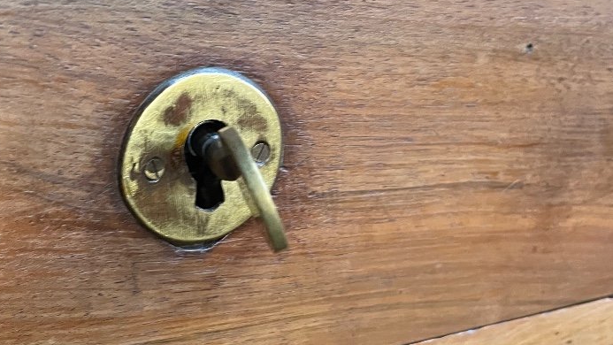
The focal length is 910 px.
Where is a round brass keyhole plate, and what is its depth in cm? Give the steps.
Position in the image: (166, 154)
Edge pixels: (151, 231), (239, 73)
Size in the image = √((239 − 151)² + (231 − 73)²) = 181 px
Actual size ≈ 3.8 cm
Depth = focal length × actual size ÷ size in the image = 910 × 3.8 ÷ 181 = 19.1 cm
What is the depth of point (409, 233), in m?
0.228
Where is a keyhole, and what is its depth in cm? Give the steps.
Position in the image: (202, 169)
Edge pixels: (199, 125), (209, 211)
Size in the image = √((209 − 199)² + (211 − 125)²) = 87 px
Actual size ≈ 1.9 cm
Depth = focal length × actual size ÷ size in the image = 910 × 1.9 ÷ 87 = 19.9 cm
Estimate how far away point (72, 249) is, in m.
0.191
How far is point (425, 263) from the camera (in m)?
0.234
